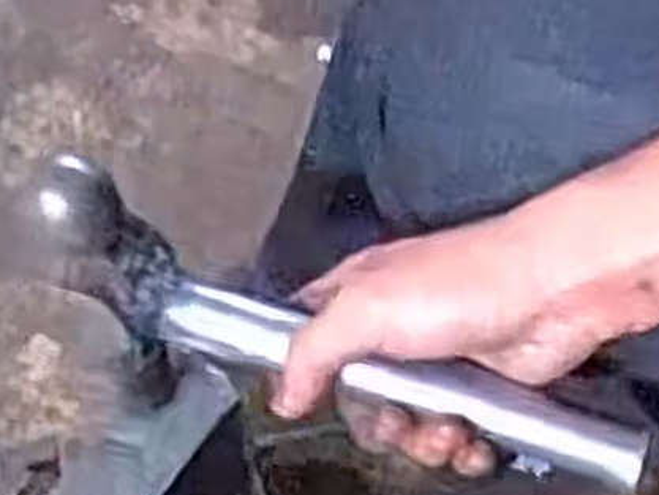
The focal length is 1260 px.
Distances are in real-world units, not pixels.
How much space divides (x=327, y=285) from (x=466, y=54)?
58.8 cm

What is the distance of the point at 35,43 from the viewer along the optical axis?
117.4 cm

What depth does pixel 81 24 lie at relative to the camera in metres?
1.187

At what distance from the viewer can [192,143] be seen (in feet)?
3.612

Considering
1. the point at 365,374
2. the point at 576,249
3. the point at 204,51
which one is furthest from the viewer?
the point at 204,51

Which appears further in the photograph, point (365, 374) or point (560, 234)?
point (365, 374)

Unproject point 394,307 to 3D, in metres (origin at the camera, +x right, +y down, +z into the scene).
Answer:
(0.023, 0.021, 0.436)

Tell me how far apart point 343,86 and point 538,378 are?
0.657 metres

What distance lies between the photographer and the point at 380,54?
3.631 feet

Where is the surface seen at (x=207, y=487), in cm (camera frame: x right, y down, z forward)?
(-8.4, 16.7, 87.7)

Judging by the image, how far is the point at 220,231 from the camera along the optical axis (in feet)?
3.445

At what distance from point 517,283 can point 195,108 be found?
0.726 meters

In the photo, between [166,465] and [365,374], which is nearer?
[365,374]

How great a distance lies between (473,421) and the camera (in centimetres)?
46.8

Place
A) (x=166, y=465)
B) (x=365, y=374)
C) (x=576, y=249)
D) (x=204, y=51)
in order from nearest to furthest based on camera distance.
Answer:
1. (x=576, y=249)
2. (x=365, y=374)
3. (x=166, y=465)
4. (x=204, y=51)

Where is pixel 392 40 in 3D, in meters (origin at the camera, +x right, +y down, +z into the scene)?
(0.056, -0.180, 1.111)

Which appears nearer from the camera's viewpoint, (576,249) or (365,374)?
(576,249)

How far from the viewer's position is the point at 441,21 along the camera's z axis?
3.602 feet

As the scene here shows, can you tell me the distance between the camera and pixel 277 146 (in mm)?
1085

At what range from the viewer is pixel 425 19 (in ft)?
3.630

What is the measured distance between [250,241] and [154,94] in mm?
179

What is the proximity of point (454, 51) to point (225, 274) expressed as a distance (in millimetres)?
267

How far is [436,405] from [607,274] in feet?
0.290
